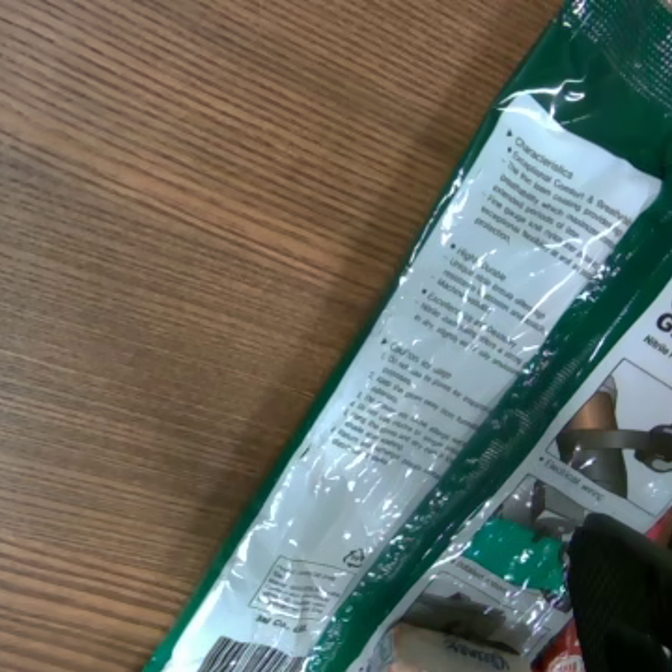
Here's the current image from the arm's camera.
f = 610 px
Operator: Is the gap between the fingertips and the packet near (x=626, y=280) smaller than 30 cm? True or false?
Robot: true
